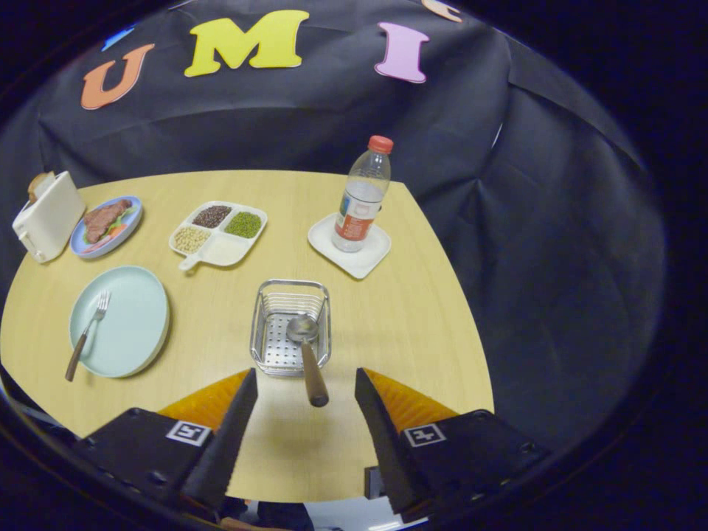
**Question:** How far does point (381, 279) lie from the point of view of this shot (mm)?
**Answer:** 407 mm

**Question:** what is distance of point (253, 198) to the camera
[mm]
**Answer:** 486 mm

**Question:** Tell me the depth offset from point (257, 425) to point (494, 207). [mm]
**Answer:** 516 mm

**Question:** At what distance from the camera does point (251, 121) appear (mm)?
**Answer:** 525 mm

**Question:** Which object, point (143, 313) or point (456, 243), has more distance to the camera?
**Answer:** point (456, 243)

